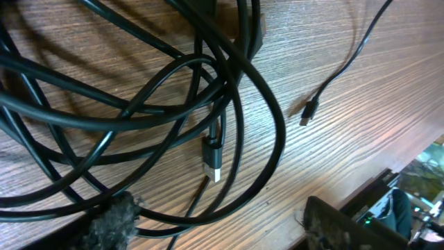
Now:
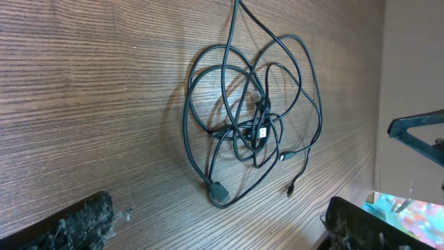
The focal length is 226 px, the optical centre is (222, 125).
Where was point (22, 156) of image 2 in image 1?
out of view
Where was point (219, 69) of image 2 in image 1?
out of view
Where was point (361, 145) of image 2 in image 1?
out of view
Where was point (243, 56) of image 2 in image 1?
out of view
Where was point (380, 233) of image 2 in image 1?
on the gripper
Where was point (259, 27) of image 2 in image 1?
out of view
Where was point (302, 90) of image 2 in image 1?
out of view
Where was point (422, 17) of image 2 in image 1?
out of view
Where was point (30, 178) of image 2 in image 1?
out of view
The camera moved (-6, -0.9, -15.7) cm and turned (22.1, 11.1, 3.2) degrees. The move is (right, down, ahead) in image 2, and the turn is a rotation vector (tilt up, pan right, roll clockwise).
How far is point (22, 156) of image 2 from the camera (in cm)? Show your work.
In image 1: out of view, so can't triangulate
Depth by eye ≈ 13.3 cm
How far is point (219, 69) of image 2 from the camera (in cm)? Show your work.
In image 1: out of view, so can't triangulate
Depth by eye ≈ 24.1 cm
